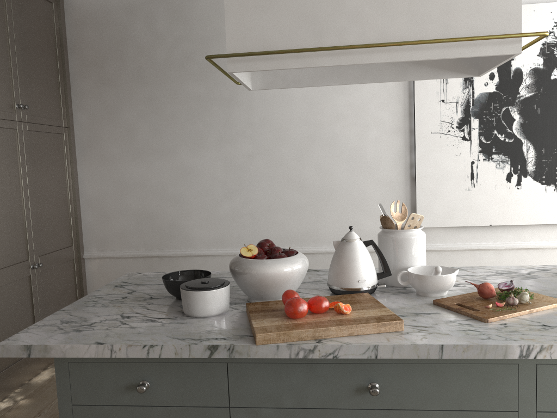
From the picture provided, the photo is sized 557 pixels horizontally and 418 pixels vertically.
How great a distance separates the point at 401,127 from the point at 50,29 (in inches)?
91.5

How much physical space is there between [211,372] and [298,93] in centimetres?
213

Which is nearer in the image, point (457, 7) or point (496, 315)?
point (496, 315)

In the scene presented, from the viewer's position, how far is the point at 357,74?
74.2 inches

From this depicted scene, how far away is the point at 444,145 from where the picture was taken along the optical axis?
2987 millimetres

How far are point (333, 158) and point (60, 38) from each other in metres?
1.97

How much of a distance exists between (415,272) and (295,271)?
1.50 ft

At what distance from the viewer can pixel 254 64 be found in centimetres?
154

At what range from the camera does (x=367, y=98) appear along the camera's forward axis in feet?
10.0

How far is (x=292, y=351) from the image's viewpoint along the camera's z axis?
1237 millimetres

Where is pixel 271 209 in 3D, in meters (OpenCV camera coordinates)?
(-0.05, 0.01, 3.19)

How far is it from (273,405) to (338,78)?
1217 mm

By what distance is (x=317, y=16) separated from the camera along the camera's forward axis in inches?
59.1

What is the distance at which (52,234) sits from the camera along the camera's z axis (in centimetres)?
304

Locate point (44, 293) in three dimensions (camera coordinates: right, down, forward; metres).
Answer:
(-1.43, 0.52, 2.94)

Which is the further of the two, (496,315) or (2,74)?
(2,74)

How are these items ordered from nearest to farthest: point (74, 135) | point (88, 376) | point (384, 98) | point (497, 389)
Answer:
point (497, 389) → point (88, 376) → point (384, 98) → point (74, 135)

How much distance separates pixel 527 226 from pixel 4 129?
312 cm

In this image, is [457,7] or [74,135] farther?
[74,135]

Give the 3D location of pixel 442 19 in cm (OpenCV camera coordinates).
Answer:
(50, -57, 146)

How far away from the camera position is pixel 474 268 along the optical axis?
78.2 inches

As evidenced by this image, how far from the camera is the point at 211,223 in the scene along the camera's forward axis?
128 inches

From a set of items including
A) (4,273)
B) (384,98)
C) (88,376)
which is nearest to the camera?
(88,376)
